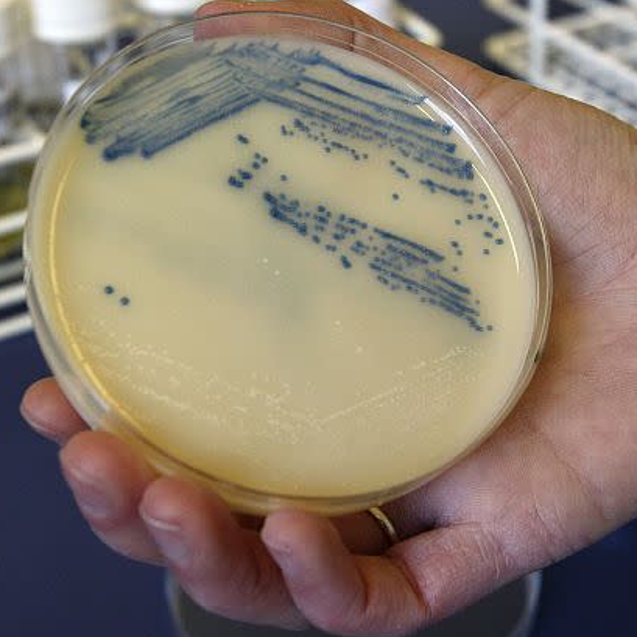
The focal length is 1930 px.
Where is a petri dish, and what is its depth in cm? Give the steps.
Location: (287, 260)
Endpoints: (49, 134), (520, 387)
Size in the image = √((520 - 49)² + (387 - 134)²) = 535 px
Actual size ≈ 10.2 cm
Distance = focal length · actual size / size in the image = 1930 · 10.2 / 535 = 36.8 cm
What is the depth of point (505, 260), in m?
0.380
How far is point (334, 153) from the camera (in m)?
0.376
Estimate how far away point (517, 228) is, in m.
0.381
